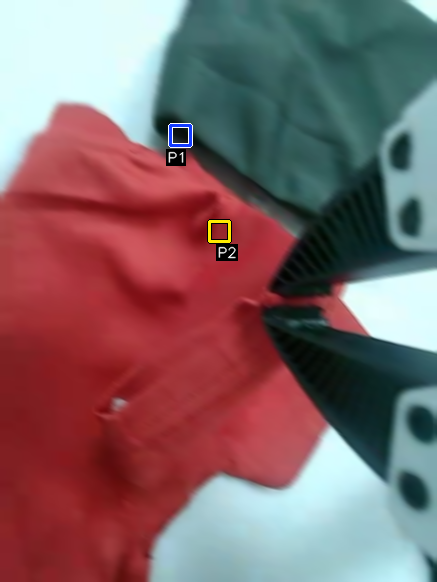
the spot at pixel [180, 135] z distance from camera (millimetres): 216
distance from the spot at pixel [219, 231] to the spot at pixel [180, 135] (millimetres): 54
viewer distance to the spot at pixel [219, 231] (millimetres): 213
